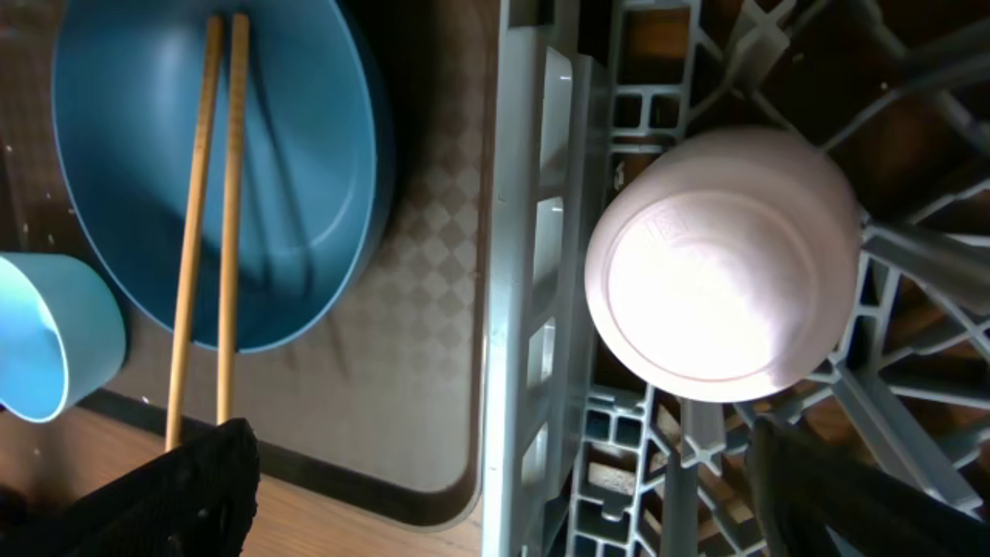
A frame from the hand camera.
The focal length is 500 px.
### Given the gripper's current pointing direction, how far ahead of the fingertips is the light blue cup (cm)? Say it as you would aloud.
Nineteen centimetres.

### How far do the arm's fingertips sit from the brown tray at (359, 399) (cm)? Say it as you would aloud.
Twenty-one centimetres.

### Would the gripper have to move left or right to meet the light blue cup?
Left.

